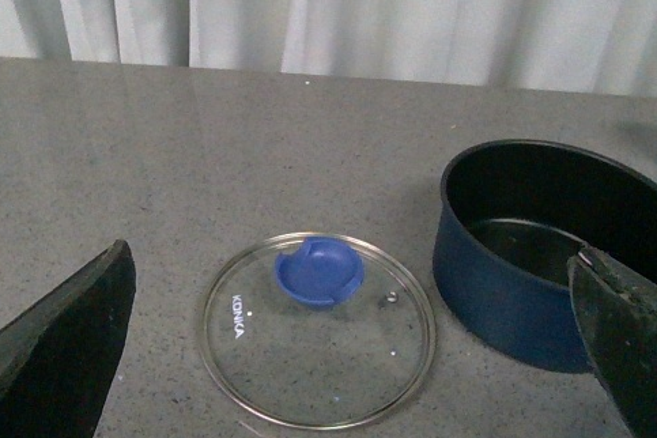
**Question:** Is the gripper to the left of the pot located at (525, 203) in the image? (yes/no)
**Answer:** yes

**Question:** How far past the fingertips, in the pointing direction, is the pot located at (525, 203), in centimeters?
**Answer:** 30.6 cm

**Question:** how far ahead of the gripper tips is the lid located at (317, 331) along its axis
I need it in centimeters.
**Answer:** 18.9 cm

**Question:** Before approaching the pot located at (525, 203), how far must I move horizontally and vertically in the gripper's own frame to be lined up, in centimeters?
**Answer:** right 19.1 cm; down 20.6 cm

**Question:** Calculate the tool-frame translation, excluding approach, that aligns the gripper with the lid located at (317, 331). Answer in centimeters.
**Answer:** right 0.6 cm; down 23.2 cm

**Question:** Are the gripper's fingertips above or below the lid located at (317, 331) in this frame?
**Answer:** above

